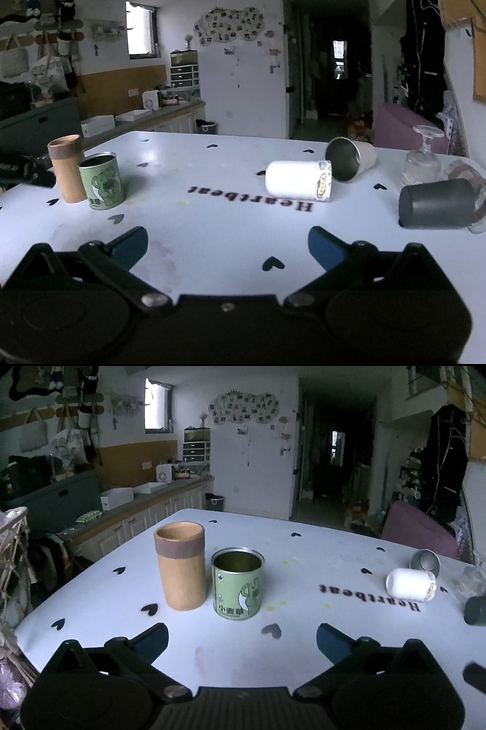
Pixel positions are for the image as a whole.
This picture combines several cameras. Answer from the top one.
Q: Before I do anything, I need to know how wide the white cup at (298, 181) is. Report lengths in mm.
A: 58 mm.
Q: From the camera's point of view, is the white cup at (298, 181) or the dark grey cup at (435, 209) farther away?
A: The white cup.
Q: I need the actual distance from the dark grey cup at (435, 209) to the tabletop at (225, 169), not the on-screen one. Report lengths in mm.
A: 391 mm.
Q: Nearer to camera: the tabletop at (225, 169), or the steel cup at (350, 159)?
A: The steel cup.
